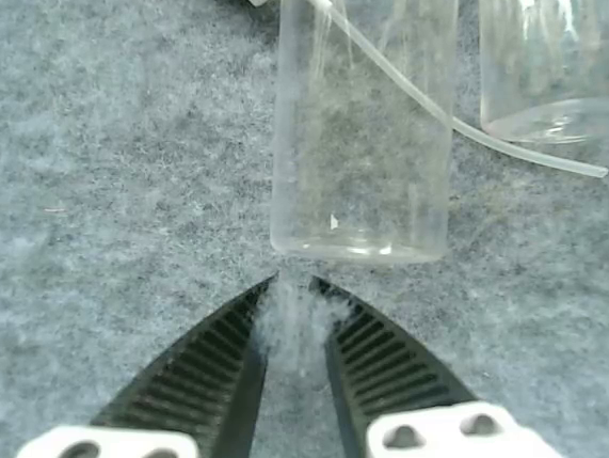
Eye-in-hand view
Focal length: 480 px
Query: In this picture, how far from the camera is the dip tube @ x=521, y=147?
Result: Approx. 13.6 centimeters.
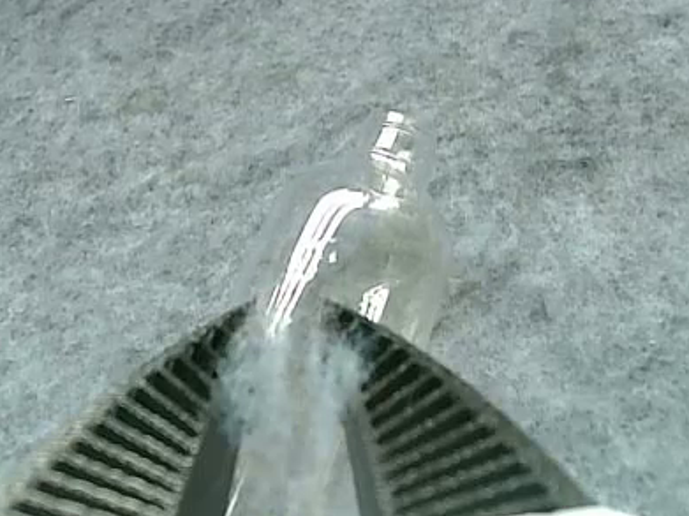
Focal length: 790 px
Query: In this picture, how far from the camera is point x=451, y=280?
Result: Approx. 19.3 centimeters.
